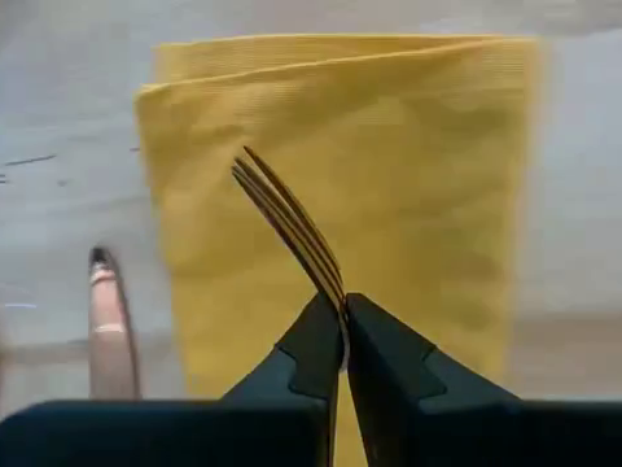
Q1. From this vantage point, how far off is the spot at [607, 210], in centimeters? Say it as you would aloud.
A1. fifteen centimetres

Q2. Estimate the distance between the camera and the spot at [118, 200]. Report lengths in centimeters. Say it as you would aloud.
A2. sixteen centimetres

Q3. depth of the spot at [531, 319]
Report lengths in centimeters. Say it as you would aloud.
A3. sixteen centimetres

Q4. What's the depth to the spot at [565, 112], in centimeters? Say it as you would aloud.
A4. fourteen centimetres

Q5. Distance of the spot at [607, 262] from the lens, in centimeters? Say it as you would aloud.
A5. fifteen centimetres

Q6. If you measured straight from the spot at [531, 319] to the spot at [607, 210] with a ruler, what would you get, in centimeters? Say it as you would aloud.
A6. five centimetres

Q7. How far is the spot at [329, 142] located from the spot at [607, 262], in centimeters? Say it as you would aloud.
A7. eleven centimetres

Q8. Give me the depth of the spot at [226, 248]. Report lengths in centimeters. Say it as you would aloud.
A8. fifteen centimetres

